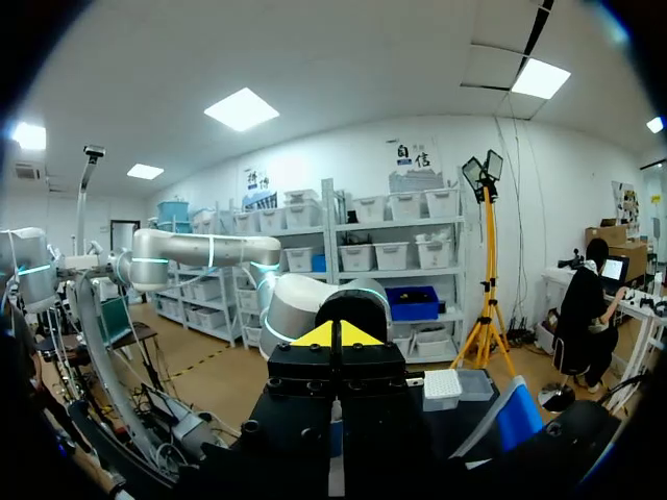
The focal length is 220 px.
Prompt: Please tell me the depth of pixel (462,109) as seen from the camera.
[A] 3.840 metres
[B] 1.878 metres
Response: B

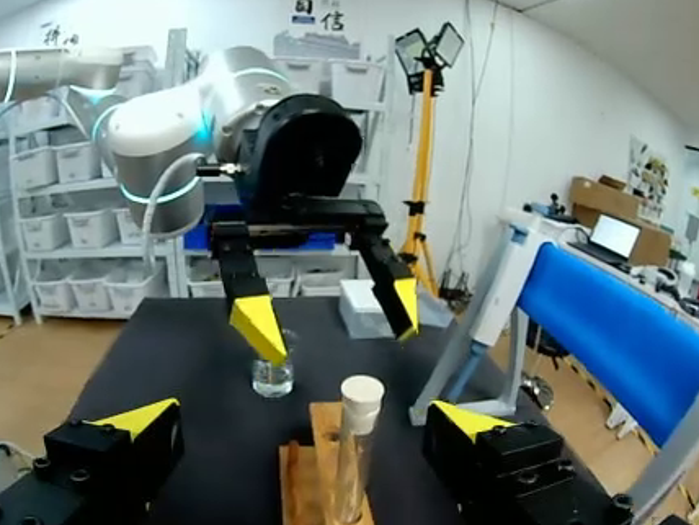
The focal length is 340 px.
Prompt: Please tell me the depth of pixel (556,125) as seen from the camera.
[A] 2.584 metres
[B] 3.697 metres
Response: A

